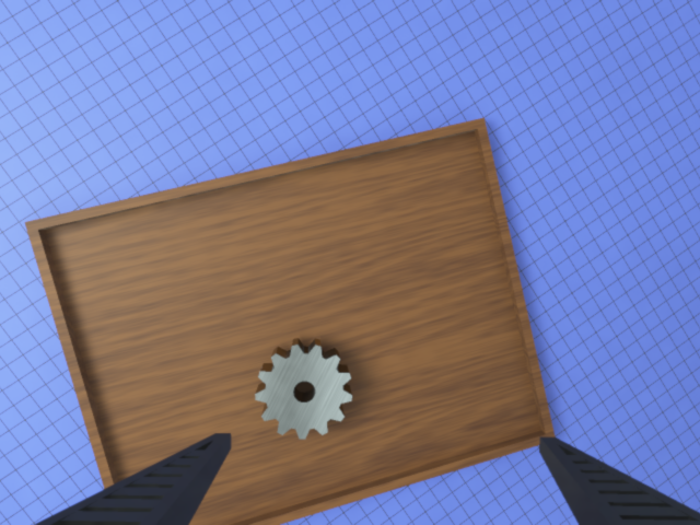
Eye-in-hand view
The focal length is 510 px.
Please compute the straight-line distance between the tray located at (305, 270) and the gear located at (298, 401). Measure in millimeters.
81mm
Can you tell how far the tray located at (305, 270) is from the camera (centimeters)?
32.6cm
